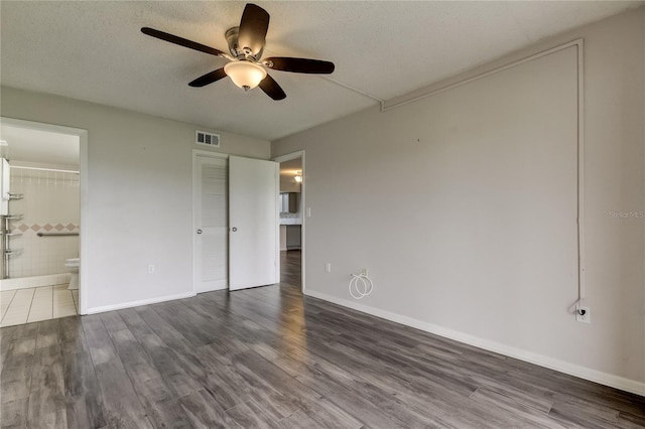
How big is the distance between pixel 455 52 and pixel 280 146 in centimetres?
308

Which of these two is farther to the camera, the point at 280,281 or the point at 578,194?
the point at 280,281

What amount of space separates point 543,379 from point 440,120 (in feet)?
7.34

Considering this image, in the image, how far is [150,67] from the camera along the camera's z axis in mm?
2551

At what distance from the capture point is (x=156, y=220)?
3.82 m

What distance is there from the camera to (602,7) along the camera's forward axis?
1830 millimetres

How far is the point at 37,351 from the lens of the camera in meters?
2.42

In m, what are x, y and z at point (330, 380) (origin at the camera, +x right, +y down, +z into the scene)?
(0.05, 1.16, 2.03)

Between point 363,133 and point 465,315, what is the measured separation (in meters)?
2.25

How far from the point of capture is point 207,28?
6.59 ft

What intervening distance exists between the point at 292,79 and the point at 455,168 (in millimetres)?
1745

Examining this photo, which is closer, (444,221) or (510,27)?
(510,27)

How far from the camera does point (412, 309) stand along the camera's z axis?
302 centimetres

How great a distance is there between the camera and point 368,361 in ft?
7.54

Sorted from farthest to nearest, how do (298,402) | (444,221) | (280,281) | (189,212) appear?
(280,281), (189,212), (444,221), (298,402)

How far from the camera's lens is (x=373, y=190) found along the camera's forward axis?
340 cm

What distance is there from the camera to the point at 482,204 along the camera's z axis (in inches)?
99.1

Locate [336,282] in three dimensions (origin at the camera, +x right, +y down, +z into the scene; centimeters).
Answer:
(18, 91, 386)

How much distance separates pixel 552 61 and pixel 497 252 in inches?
58.8

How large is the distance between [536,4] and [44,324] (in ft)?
16.6

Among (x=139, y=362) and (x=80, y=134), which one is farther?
(x=80, y=134)

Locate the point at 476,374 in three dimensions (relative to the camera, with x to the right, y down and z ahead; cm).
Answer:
(111, 116, 210)

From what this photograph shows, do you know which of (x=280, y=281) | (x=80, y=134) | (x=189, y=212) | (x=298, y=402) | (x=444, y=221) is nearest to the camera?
(x=298, y=402)
